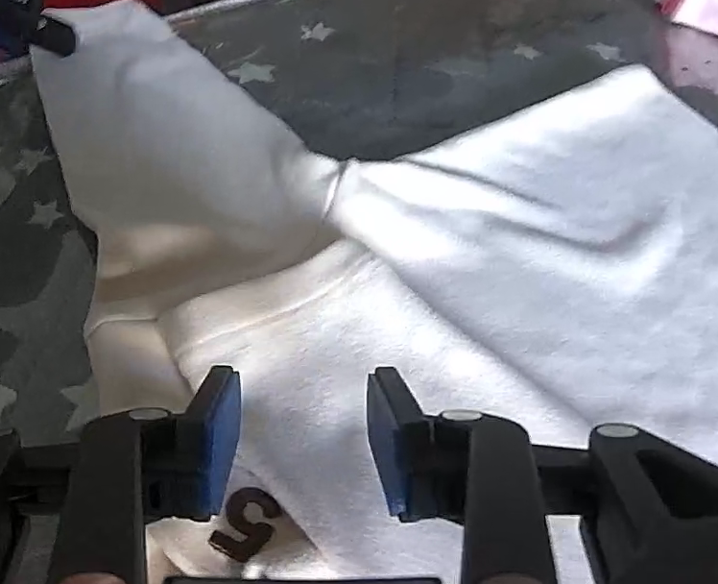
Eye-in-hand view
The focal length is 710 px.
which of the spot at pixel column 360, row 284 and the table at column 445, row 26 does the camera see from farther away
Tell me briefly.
That's the table at column 445, row 26.
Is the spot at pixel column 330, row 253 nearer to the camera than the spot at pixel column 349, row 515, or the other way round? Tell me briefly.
The spot at pixel column 349, row 515 is in front.
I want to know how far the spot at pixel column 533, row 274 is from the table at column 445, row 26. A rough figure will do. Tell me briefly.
Looks like 23 cm.
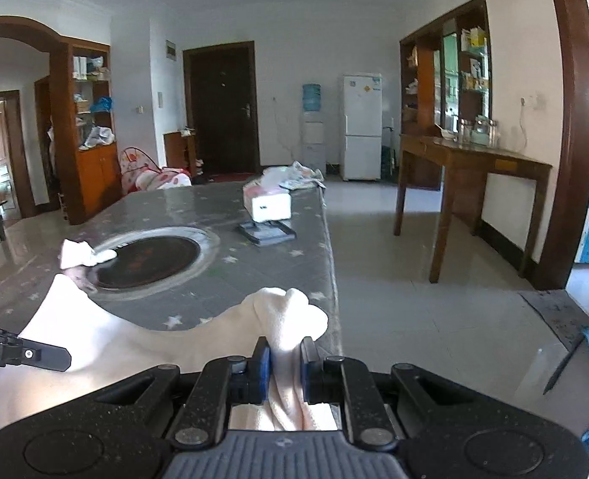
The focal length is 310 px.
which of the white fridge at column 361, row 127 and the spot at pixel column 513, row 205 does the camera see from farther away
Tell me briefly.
That's the white fridge at column 361, row 127.
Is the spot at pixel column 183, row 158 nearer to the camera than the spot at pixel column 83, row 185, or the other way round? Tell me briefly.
The spot at pixel column 83, row 185 is in front.
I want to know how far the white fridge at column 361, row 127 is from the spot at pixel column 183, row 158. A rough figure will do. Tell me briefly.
Looks like 234 cm.
